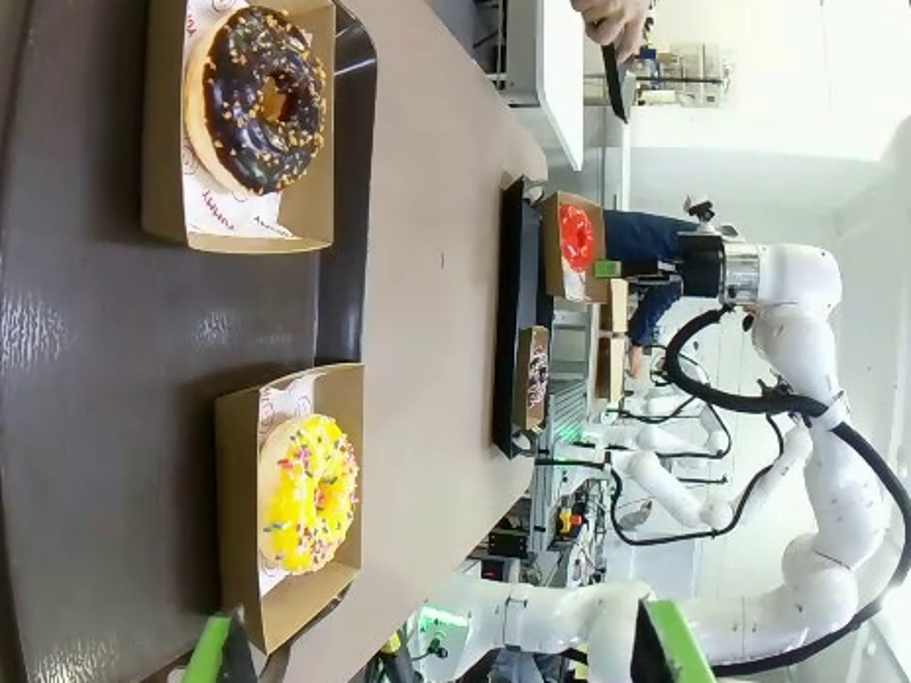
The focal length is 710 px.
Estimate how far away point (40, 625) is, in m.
0.236
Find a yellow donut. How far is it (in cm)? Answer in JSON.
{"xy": [307, 466], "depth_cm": 38.5}
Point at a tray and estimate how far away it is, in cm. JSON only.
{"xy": [124, 328], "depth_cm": 28.1}
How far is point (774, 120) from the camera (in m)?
3.842
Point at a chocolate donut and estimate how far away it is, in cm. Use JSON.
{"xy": [256, 116], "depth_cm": 30.7}
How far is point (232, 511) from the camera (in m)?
0.343
